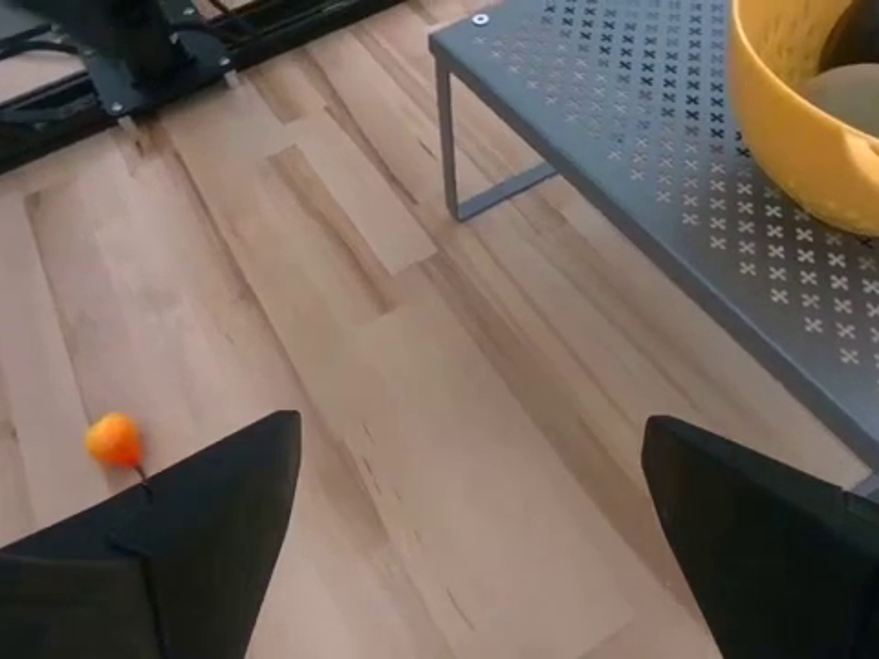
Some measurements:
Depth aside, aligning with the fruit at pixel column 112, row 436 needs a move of 206 mm left and 132 mm down.
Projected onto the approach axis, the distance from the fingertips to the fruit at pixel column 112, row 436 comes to 223 mm.
